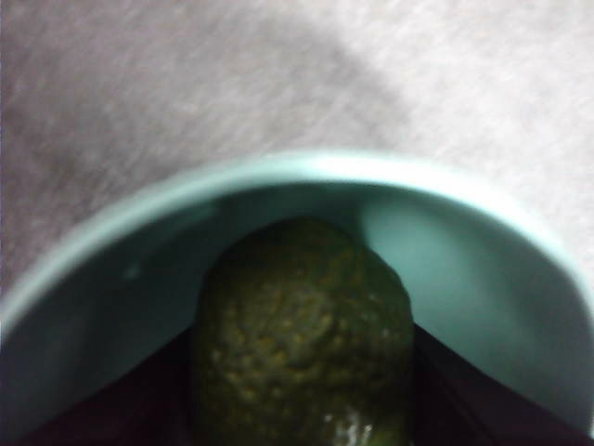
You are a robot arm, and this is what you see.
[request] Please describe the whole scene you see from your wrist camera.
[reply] A dark green, bumpy object that looks like an avocado is close to the camera, in front of a pale teal bowl. The bowl rests on a grey, speckled surface with a soft shadow across it. The view is slightly blurry, with dark shapes on either side of the green object at the bottom edge.
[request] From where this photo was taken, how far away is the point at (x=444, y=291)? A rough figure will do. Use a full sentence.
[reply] The range from the camera to the point at (x=444, y=291) is 5 in.
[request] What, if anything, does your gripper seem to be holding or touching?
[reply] It seems to be holding a dark green, bumpy object that looks like an avocado.
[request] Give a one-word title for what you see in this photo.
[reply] Avocado
